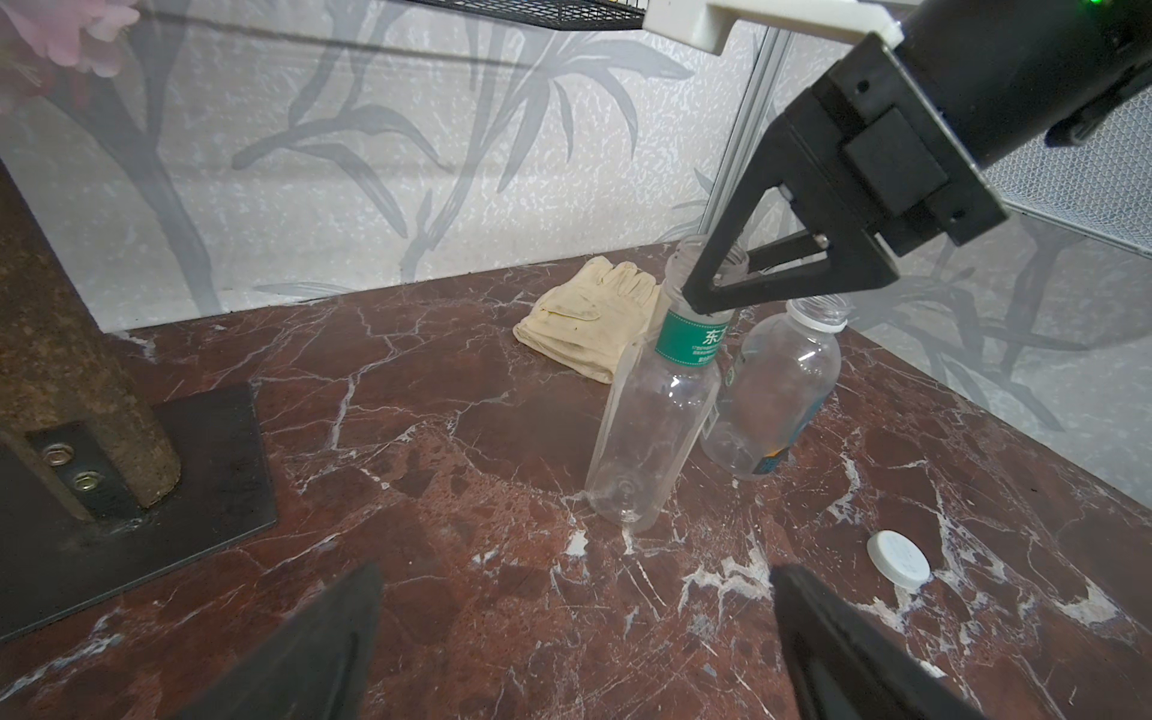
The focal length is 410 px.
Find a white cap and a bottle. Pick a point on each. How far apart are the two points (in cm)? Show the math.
White cap: at (897, 558), depth ≈ 31.8 cm
Bottle: at (666, 386), depth ≈ 22.6 cm
Gap across the image ≈ 24.4 cm
Depth gap = 31.8 − 22.6 = 9.2 cm
Total distance = √(gap across the image² + depth gap²) = √(24.4² + 9.2²) = 26.1 cm
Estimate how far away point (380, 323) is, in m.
0.440
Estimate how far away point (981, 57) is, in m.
0.118
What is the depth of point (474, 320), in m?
0.472
